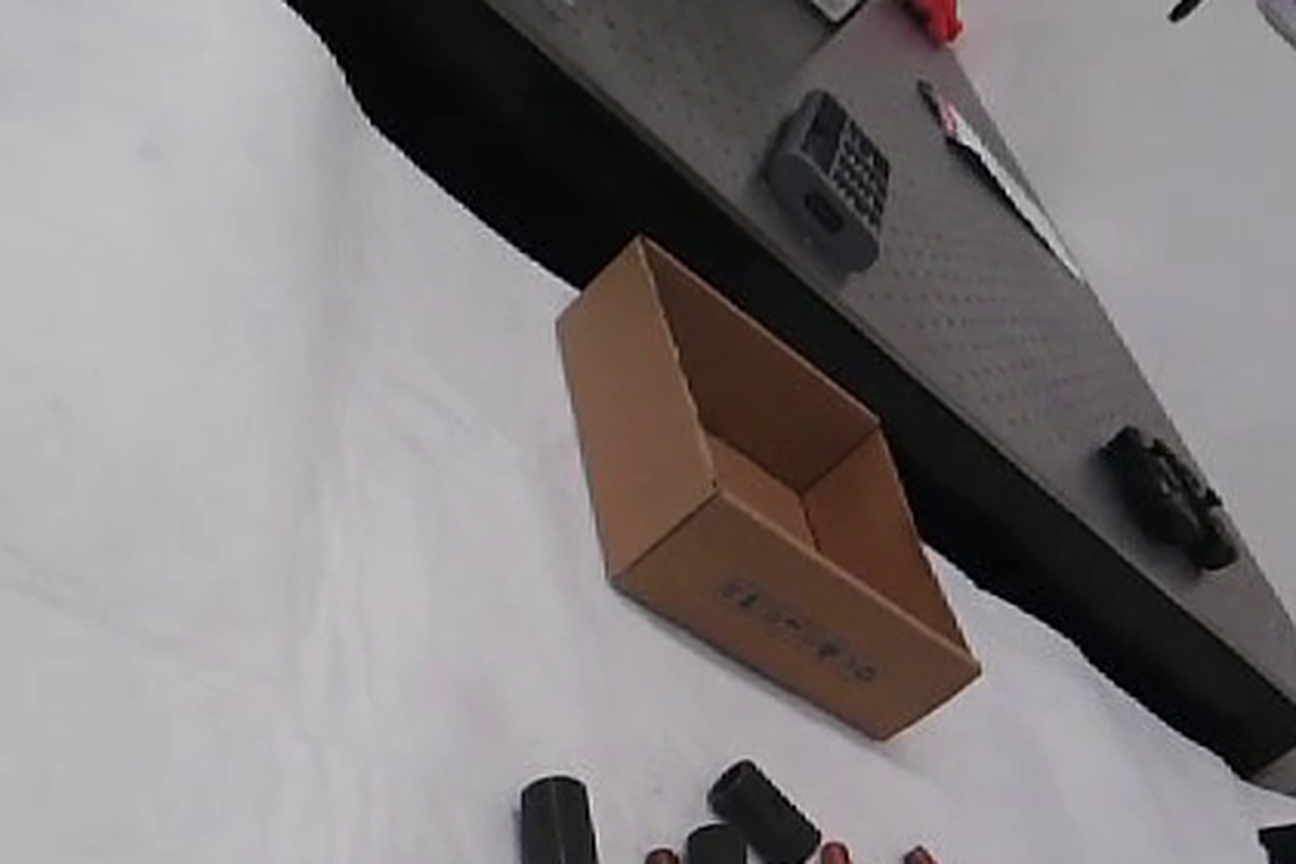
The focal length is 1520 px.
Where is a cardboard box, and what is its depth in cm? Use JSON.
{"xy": [751, 415], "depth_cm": 62.0}
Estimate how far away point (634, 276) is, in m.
0.558
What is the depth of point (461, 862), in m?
0.351
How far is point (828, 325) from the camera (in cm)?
70.1
